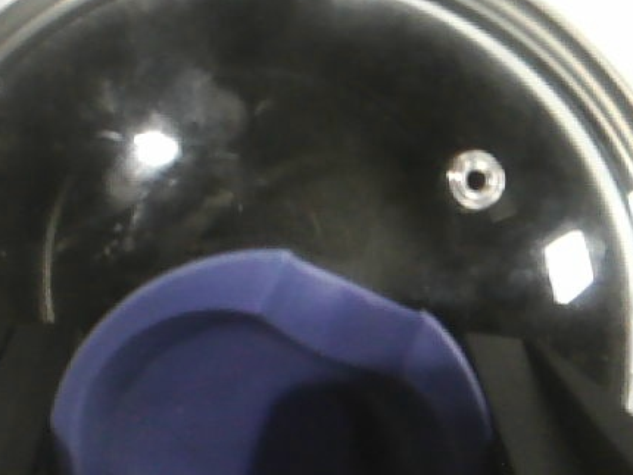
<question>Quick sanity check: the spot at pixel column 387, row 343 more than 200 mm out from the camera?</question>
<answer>no</answer>
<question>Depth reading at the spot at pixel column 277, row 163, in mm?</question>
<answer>194 mm</answer>
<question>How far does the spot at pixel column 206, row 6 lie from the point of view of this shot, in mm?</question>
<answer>186 mm</answer>
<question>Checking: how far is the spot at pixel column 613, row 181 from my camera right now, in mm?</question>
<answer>203 mm</answer>
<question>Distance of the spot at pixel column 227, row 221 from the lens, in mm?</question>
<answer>194 mm</answer>
